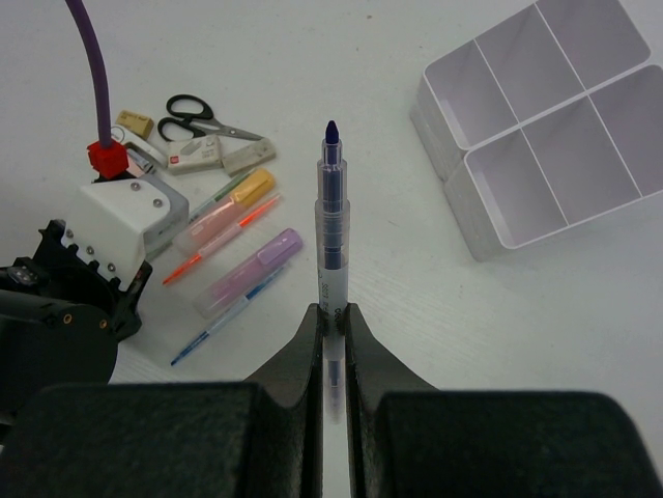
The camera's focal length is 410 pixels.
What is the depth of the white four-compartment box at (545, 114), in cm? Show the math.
Actual size ≈ 19.2 cm
Endpoints: (505, 21), (591, 218)
Apparent size = √((591 − 505)² + (218 − 21)²) = 215 px
Depth = focal length × actual size ÷ apparent size = 410 × 19.2 ÷ 215 = 36.6 cm
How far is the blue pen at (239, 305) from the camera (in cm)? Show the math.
Actual size ≈ 14.0 cm
Endpoints: (171, 365), (284, 266)
Apparent size = √((284 − 171)² + (365 − 266)²) = 150 px
Depth = focal length × actual size ÷ apparent size = 410 × 14.0 ÷ 150 = 38.3 cm
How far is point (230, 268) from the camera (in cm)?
40.4
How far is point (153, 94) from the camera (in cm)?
44.5
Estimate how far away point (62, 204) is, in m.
0.414
